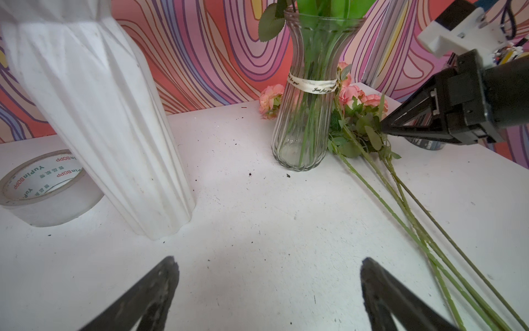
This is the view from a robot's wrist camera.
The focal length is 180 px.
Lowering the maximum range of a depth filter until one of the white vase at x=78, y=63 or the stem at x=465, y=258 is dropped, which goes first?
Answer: The stem
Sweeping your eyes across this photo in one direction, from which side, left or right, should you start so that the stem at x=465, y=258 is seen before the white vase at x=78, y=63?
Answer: Right
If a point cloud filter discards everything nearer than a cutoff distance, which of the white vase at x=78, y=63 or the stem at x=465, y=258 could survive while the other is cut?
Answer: The stem
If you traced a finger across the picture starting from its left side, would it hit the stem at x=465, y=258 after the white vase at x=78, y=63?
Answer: Yes
